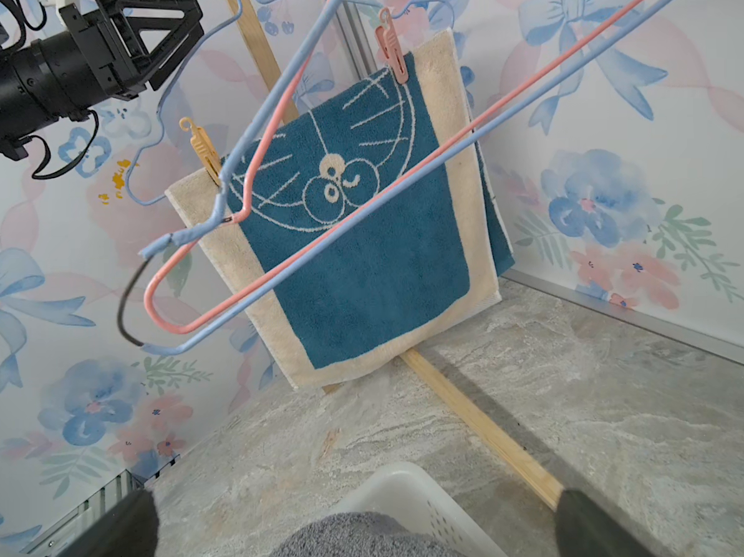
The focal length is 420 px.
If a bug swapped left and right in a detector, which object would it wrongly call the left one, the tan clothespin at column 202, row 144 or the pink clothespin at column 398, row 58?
the pink clothespin
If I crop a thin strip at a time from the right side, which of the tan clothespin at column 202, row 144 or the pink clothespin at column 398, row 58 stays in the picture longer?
the tan clothespin
